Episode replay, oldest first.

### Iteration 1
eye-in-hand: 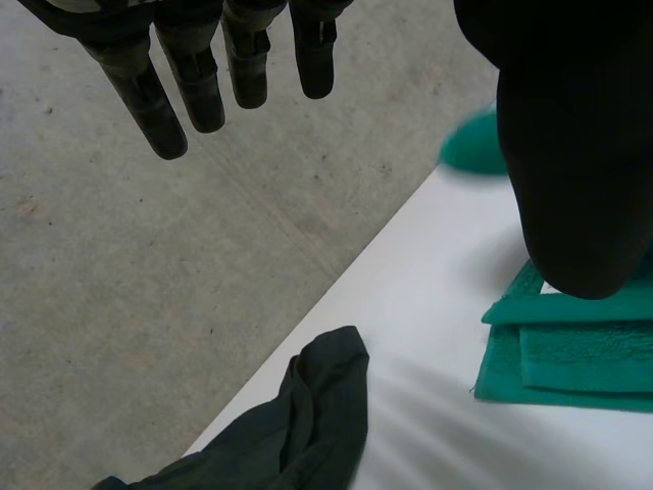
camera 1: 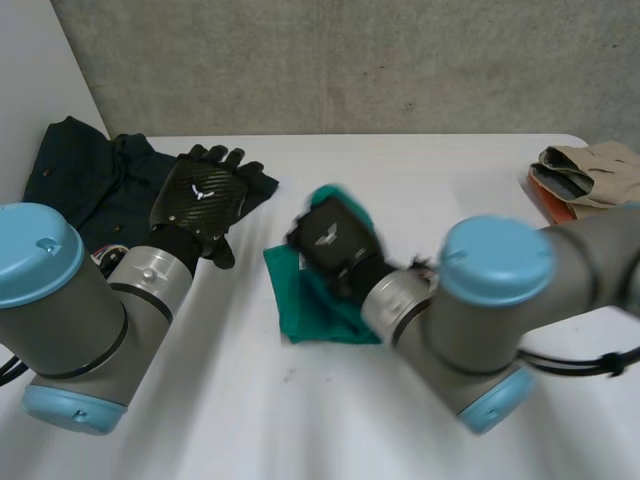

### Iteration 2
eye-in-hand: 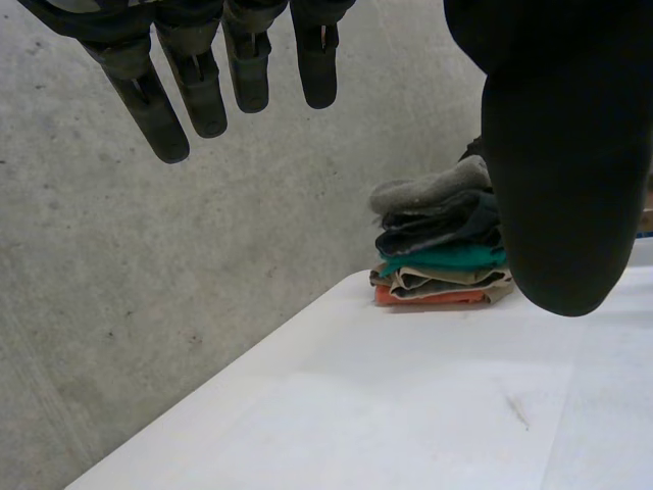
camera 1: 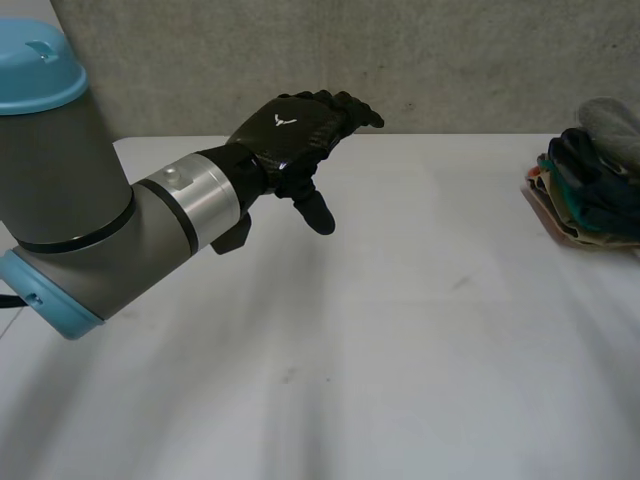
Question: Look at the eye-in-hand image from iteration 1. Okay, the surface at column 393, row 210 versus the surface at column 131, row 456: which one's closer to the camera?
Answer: The surface at column 131, row 456 is closer to the camera.

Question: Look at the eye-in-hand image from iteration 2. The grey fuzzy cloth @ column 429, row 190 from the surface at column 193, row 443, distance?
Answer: That's roughly 0.460 metres.

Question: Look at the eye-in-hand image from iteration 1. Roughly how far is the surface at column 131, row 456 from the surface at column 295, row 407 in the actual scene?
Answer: Somewhere around 0.359 metres.

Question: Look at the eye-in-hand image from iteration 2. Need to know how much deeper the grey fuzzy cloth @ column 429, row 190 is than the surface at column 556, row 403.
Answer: 0.199 metres more distance.

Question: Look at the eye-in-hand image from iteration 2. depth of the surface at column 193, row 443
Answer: The camera is 0.513 metres from the surface at column 193, row 443.

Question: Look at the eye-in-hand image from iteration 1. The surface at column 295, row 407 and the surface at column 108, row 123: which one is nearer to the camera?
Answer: It looks like the surface at column 295, row 407 is nearer.

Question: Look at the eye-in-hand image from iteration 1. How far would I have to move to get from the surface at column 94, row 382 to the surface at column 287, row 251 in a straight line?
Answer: I get 0.347 metres.

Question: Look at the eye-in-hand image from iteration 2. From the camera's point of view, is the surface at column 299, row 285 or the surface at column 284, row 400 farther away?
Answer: The surface at column 299, row 285 is the more distant one.

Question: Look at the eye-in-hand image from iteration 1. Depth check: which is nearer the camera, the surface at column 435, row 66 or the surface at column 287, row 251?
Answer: The surface at column 287, row 251 is closer to the camera.

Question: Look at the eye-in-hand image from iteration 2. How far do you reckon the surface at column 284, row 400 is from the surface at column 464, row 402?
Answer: Roughly 0.239 metres.

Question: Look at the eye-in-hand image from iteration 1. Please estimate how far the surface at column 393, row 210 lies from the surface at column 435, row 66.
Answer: Best guess: 0.311 metres.

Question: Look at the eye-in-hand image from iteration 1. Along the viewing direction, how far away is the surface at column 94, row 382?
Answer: About 0.577 metres.

